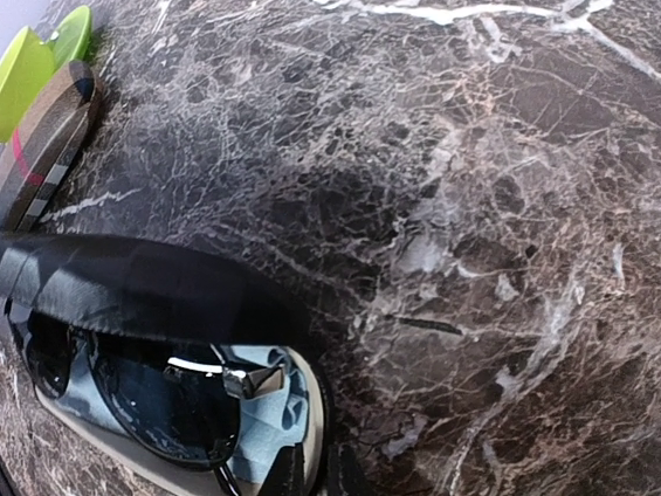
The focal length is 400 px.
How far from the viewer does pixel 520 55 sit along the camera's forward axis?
10.4 centimetres

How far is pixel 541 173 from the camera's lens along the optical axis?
0.096 meters

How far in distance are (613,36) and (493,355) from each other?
0.337ft

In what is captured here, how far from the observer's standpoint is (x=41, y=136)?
19.5 cm

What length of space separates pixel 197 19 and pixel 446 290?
0.195m

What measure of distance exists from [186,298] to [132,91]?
0.191 meters

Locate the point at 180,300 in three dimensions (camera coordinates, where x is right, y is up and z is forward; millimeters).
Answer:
(-28, -10, 70)

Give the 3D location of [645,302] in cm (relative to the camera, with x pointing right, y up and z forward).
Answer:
(7.7, -1.3, 7.7)

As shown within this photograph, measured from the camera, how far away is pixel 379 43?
12.9cm

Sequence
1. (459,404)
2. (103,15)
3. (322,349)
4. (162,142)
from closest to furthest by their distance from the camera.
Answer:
(459,404), (322,349), (162,142), (103,15)

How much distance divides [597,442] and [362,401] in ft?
0.211

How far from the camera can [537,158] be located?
0.319ft

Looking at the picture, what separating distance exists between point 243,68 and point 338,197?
0.082m

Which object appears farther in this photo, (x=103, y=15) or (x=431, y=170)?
(x=103, y=15)

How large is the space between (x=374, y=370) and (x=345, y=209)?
1.89 inches

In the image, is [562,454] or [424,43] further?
[424,43]

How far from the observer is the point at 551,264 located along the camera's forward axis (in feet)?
0.296

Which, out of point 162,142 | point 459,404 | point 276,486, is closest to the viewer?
point 276,486

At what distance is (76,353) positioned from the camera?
0.124 meters

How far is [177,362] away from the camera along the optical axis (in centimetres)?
11.0

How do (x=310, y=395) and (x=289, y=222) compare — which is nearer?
(x=310, y=395)

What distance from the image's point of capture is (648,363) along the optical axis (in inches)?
2.88

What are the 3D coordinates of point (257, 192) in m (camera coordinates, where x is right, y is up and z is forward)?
(-0.025, 0.020, 0.139)
